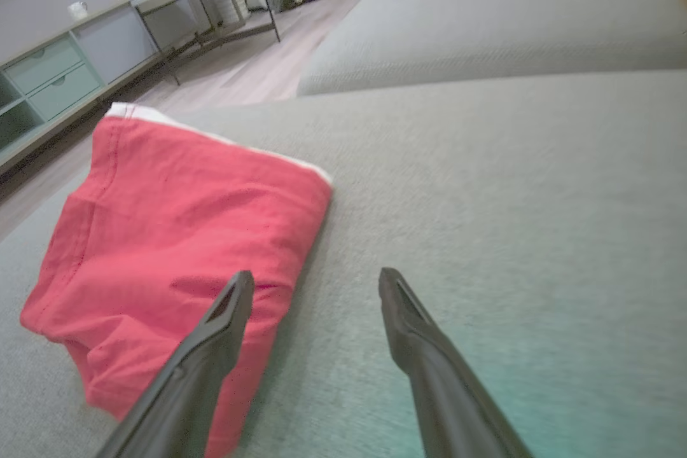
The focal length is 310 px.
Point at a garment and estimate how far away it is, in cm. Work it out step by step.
Position in the image: (193, 208)
Endpoints: (114, 415), (220, 138)
Size in the image = √((220 - 114)² + (415 - 138)²) = 297 px
Real size ≈ 14.7 cm
Distance from the camera = focal length × real size / size in the image = 310 × 14.7 / 297 = 15.3 cm
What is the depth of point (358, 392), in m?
0.13
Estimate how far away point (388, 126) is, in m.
0.25
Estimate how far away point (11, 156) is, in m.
1.54
